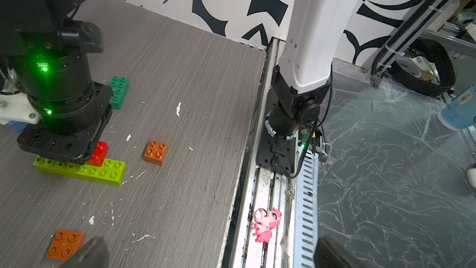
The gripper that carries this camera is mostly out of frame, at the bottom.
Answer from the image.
approach-axis distance from fingertips to the orange-brown brick at [68, 241]: 0.125 meters
the orange-brown brick at [68, 241] horizontal offset from tool tip: 0.178 meters to the left
